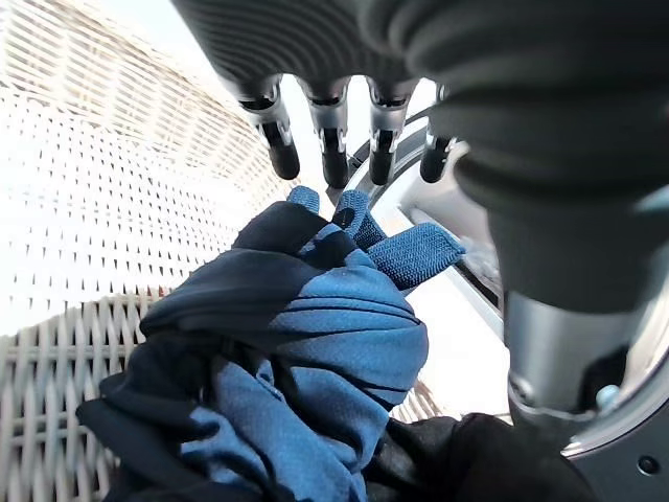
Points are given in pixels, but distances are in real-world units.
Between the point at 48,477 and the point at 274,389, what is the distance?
74 millimetres

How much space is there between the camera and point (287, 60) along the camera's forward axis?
7.5 cm

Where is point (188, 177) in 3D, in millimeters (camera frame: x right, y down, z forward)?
(-124, -75, 266)

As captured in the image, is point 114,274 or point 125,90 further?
point 125,90

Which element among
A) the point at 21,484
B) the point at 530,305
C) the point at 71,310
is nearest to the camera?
the point at 530,305

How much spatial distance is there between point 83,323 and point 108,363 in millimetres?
20

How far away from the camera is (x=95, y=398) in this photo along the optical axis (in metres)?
0.114

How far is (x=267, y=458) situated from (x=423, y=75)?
0.116m

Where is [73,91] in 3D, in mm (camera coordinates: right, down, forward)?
(-171, -114, 208)

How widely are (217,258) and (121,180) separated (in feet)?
0.391

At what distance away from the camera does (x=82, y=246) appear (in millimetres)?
164

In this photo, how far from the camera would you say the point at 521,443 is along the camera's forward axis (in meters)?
0.142

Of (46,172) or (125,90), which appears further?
(125,90)

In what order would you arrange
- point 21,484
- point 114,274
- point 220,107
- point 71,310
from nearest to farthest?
point 21,484 → point 71,310 → point 114,274 → point 220,107

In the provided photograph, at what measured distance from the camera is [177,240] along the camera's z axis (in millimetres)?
214

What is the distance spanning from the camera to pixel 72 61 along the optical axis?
0.198m

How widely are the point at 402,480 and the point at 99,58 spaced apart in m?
0.296

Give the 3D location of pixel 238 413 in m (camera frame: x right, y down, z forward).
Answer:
(-0.036, 0.051, 0.115)

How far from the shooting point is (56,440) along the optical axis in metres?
0.109

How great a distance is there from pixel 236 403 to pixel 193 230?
0.491 ft

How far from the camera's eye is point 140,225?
0.199 m

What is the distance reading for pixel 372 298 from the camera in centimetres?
14.3

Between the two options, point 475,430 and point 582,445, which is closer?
point 475,430
